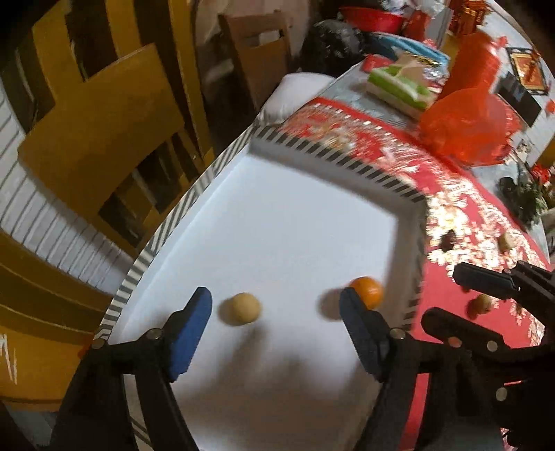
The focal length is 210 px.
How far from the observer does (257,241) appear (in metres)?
0.199

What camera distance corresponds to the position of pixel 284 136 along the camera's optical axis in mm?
226

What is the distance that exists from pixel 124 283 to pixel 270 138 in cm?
21.6

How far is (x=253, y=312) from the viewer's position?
15.3 cm

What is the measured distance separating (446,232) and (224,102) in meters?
0.820

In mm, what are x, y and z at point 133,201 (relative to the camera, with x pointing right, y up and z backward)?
(-443, 101, -552)

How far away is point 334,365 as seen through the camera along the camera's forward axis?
14.8 cm

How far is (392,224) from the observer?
21.4 centimetres

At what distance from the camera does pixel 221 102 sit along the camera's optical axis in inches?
27.11

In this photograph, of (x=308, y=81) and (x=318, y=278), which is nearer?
(x=318, y=278)

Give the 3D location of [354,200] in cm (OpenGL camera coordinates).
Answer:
(8.8, 3.7, -22.6)

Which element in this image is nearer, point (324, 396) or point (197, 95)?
point (324, 396)

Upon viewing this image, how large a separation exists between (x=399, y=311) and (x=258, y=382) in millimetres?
136

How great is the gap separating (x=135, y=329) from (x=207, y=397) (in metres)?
0.090

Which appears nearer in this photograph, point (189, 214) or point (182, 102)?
point (189, 214)

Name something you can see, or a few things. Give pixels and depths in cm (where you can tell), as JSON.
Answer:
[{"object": "green-and-white box", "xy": [398, 86], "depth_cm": 32.1}, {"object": "red plastic bag", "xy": [471, 121]}, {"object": "pale yellow round fruit", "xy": [239, 308], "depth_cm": 15.2}, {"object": "small orange", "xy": [367, 291], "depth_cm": 14.9}]

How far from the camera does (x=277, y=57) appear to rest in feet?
2.066

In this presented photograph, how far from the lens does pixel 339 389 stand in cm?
13.7
